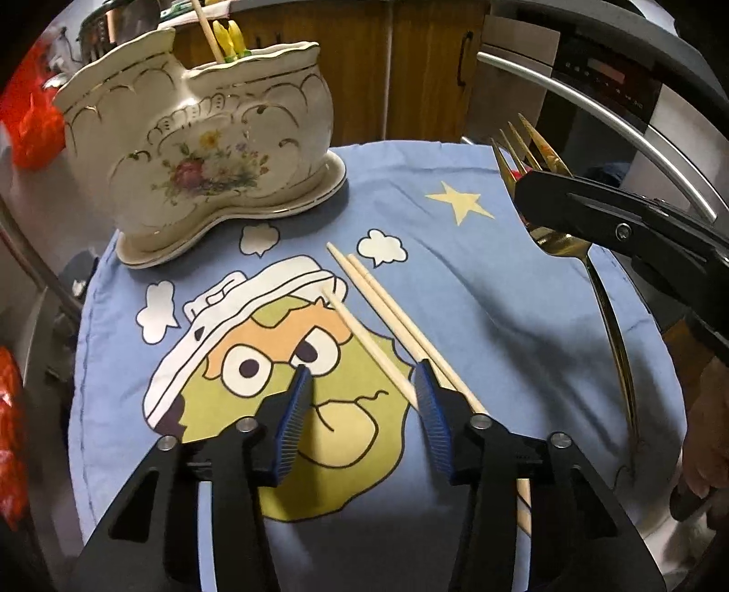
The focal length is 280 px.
Input: Can you tell if the gold fork at pixel 562,243 is more than 200 mm away from the camera? True or false?
Output: False.
Input: Give the depth of pixel 163,222 relative to the camera.
Output: 133 mm.
Input: What's the distance to the cream ceramic two-pot holder at pixel 205,150 from the camera position?
Output: 116 mm.
Input: How far does the gold fork at pixel 562,243 sit from the cream ceramic two-pot holder at pixel 205,150?
Output: 171 mm.
Input: What's the range from the camera to the blue cartoon cloth at pixel 479,296?
Output: 155 mm.
